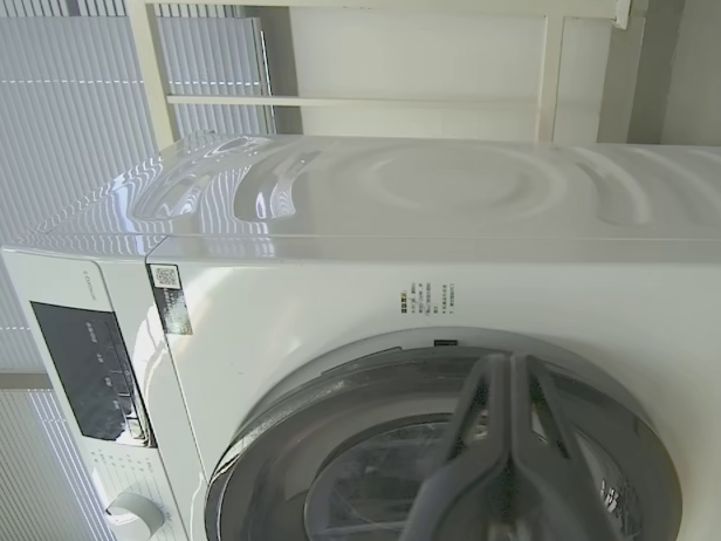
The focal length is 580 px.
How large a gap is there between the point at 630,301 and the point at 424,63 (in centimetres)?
82.7

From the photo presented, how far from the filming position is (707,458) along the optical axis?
45.5 centimetres

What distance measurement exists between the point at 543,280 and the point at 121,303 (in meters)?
0.303

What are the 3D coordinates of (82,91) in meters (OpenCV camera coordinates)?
(-0.538, -0.353, 1.274)

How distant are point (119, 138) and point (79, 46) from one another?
18.2 cm

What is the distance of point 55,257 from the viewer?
1.484 ft

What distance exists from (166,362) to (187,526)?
0.166 metres

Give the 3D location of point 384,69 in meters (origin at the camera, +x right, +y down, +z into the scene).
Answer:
(0.047, -0.385, 1.128)

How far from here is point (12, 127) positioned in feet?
4.342

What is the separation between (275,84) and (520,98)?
0.473 metres

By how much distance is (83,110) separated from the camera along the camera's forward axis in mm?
1289

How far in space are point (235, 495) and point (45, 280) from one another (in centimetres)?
20.7

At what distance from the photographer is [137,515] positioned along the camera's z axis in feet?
1.738

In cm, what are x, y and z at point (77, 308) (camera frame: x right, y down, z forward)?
(-19.9, 2.8, 46.5)

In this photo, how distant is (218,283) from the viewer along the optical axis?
0.437 metres

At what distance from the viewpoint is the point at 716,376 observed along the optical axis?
0.416 metres

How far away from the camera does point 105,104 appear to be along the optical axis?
1.277 meters

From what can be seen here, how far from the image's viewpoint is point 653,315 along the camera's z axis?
40.3cm
